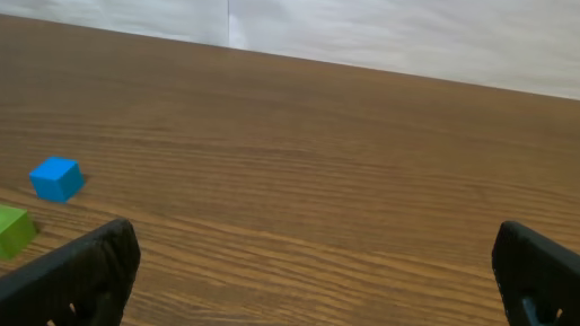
the depth at the blue cube, in m? Digits only.
0.311

can u tell if the blue cube is left or right of gripper
left

